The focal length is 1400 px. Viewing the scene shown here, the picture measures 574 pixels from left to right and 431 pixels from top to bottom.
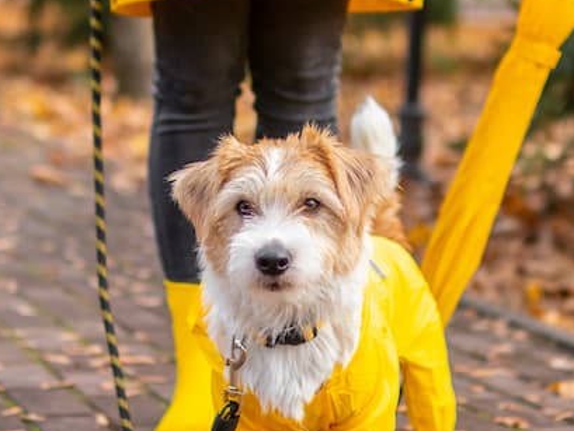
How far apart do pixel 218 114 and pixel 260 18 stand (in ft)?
0.88

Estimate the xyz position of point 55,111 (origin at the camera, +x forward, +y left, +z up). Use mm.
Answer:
(11438, 1887, 847)

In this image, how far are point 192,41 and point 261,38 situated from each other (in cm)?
20

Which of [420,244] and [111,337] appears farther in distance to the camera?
[420,244]

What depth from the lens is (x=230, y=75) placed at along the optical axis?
360 cm

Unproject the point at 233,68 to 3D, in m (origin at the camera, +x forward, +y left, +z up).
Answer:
(3.59, 0.14, 0.38)

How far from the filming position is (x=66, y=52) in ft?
51.2

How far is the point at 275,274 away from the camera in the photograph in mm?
2741

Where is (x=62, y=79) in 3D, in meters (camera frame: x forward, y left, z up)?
(14.16, 2.27, 1.37)

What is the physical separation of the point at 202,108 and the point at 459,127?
7972mm

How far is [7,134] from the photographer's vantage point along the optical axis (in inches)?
409

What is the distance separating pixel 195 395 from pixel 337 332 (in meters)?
0.82

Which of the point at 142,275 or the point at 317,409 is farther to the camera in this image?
the point at 142,275

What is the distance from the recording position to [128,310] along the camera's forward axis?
5437 millimetres

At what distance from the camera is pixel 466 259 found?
365 cm

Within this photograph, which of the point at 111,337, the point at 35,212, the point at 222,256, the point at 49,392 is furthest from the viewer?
the point at 35,212

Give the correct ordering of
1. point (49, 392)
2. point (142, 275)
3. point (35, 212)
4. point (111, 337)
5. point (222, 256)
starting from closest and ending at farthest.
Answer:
point (222, 256), point (111, 337), point (49, 392), point (142, 275), point (35, 212)

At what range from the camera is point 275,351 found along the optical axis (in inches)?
117

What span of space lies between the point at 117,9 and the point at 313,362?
1.15m

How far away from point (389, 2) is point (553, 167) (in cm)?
309

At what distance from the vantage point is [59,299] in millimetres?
5604

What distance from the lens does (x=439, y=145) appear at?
10.2 meters
